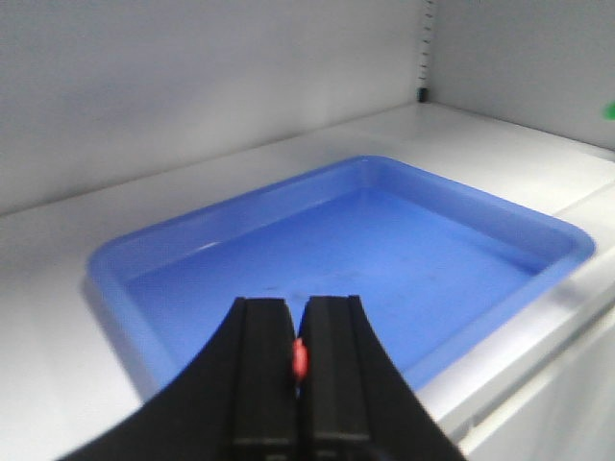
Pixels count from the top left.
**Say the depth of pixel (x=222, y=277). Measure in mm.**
around 391 millimeters

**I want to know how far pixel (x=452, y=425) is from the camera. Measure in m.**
around 0.291 meters

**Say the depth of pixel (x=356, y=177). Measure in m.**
around 0.526 meters

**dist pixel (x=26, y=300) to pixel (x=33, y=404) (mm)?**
around 115 millimeters

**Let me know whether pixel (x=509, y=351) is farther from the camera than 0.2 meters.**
yes

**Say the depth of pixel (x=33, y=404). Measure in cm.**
around 28.9 centimeters

